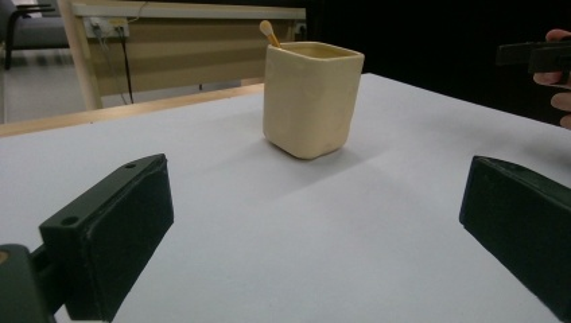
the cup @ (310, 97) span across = 100 millimetres
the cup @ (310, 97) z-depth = 282 millimetres
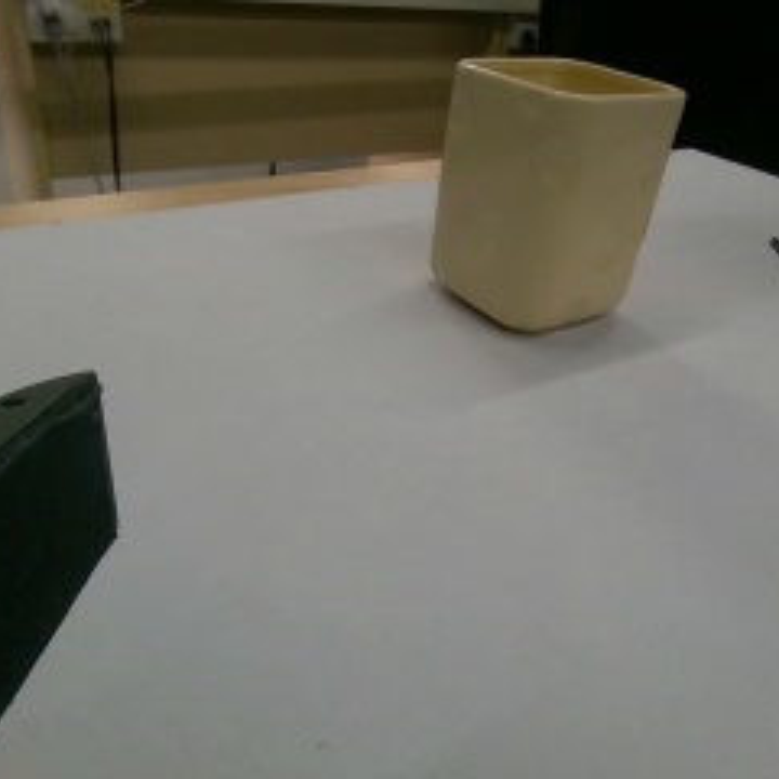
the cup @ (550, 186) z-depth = 294 millimetres
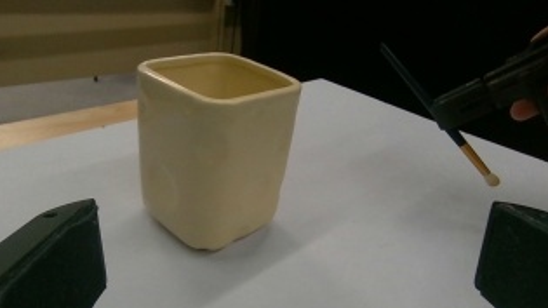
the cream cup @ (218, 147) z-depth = 211 millimetres
